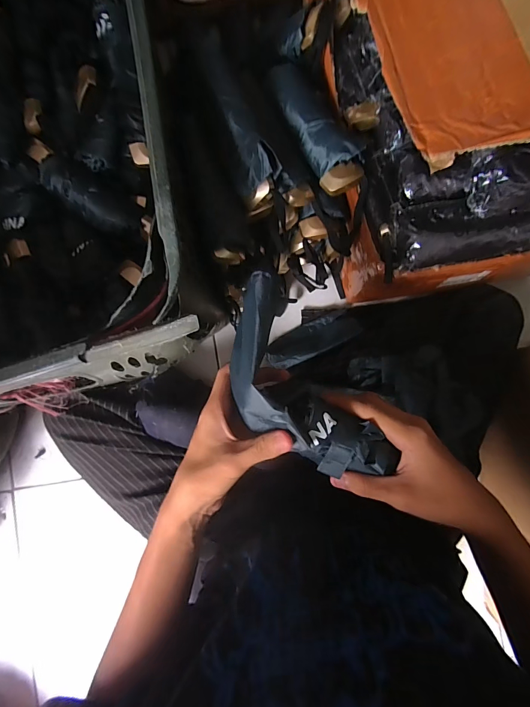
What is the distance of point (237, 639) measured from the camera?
24.9cm

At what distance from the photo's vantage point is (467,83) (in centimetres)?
29.4

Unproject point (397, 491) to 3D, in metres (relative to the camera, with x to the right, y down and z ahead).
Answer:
(0.106, 0.110, 0.277)

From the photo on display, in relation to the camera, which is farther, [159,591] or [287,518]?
[287,518]

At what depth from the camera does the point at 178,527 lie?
0.930ft

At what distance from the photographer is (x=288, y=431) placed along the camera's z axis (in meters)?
0.259

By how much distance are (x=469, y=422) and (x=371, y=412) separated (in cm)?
24.6

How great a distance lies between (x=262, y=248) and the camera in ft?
1.632

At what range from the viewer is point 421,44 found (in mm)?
312

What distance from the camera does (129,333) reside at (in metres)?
0.292

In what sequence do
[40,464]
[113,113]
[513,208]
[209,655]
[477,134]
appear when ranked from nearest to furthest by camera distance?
1. [209,655]
2. [477,134]
3. [513,208]
4. [113,113]
5. [40,464]

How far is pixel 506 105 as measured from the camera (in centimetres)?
28.3

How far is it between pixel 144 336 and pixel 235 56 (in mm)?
614

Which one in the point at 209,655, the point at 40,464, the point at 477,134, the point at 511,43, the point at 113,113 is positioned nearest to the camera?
the point at 209,655

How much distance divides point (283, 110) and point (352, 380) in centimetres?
35.2

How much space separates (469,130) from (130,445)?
0.519 metres

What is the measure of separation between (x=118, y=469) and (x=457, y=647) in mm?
433

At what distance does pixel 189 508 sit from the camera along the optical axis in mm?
281

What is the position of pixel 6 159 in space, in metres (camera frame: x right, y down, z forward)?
(-0.333, -0.249, 0.448)

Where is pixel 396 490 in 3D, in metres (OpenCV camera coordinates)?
(0.105, 0.109, 0.277)

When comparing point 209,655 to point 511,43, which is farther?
point 511,43

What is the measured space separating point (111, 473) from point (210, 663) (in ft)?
1.082

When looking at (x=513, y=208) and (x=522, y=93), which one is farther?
(x=513, y=208)
